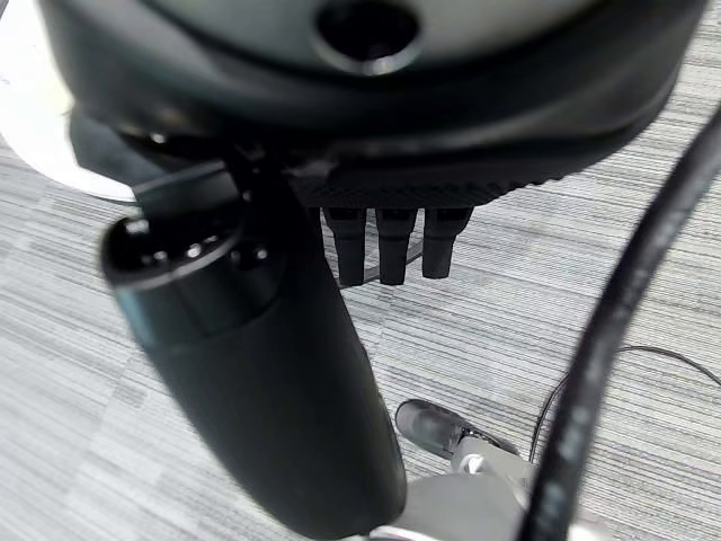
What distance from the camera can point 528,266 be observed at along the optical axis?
594 millimetres

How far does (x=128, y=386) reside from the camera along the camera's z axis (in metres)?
0.73

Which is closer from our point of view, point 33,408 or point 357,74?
point 357,74

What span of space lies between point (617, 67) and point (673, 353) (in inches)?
26.51

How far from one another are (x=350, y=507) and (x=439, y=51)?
0.09 m

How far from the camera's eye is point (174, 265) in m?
0.04

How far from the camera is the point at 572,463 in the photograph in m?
0.05

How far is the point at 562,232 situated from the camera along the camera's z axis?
0.59 m

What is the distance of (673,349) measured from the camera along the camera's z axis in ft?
1.74

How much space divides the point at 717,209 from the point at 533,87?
30.01 inches

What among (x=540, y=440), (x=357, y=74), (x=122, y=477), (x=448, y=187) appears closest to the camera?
(x=357, y=74)

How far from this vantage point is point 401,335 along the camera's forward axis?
614mm

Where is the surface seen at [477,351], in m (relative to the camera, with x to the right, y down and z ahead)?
(0.201, 0.118, 0.581)

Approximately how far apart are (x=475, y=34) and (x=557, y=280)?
2.054ft

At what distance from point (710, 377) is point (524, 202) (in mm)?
390

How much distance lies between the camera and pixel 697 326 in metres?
0.53

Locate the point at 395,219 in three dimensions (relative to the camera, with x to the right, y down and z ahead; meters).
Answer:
(0.016, -0.027, 0.146)

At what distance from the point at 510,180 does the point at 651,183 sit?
0.72m

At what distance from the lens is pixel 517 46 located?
1.78 inches

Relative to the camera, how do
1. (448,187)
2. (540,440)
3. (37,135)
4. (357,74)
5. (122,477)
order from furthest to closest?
1. (122,477)
2. (540,440)
3. (37,135)
4. (448,187)
5. (357,74)

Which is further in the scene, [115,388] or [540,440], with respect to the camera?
[115,388]

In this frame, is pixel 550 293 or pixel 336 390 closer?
pixel 336 390

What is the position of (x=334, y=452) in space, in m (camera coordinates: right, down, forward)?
(-0.005, 0.035, 0.070)
